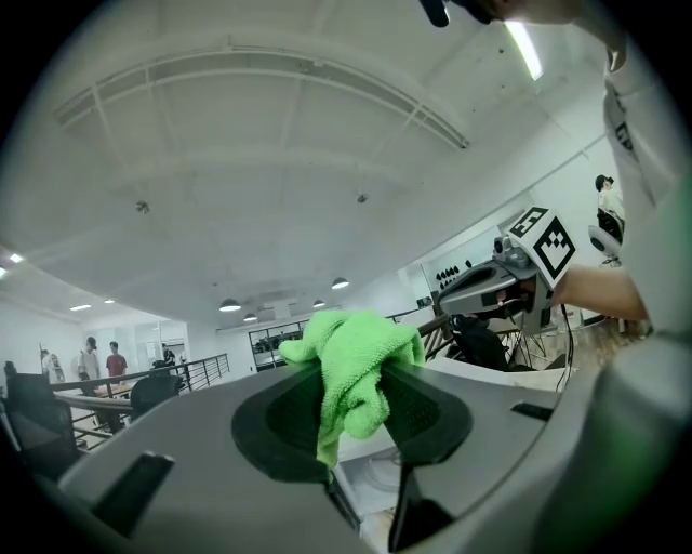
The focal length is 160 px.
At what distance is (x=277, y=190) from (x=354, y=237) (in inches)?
99.55

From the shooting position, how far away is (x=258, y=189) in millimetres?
2421

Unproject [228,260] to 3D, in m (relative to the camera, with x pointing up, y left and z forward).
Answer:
(0.449, 3.155, 3.775)

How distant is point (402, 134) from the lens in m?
2.094

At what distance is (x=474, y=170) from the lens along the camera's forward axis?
212.3 cm

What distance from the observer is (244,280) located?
15.918ft

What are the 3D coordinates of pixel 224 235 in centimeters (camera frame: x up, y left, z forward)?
(91.4, 268.8, 302.0)

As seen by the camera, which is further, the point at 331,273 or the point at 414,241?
the point at 331,273

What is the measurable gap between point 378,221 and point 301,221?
2.085m

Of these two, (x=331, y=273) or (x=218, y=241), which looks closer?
(x=218, y=241)

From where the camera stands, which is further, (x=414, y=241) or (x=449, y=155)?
(x=414, y=241)

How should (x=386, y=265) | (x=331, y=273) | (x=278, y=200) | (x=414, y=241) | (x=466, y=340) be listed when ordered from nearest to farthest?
(x=466, y=340) → (x=278, y=200) → (x=414, y=241) → (x=386, y=265) → (x=331, y=273)

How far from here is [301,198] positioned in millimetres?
2916

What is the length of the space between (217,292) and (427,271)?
7244 mm

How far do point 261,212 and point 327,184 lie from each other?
141.5 cm

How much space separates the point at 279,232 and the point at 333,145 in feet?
7.363

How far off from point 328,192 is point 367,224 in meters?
1.597

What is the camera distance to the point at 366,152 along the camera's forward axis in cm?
231.9

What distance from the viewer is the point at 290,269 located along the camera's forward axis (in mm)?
5266

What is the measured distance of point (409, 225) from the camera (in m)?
3.652

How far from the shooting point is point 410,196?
3427 millimetres

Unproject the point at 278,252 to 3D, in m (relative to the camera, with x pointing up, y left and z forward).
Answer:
(0.672, 1.893, 4.258)

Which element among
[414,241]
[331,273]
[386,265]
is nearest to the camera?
[414,241]
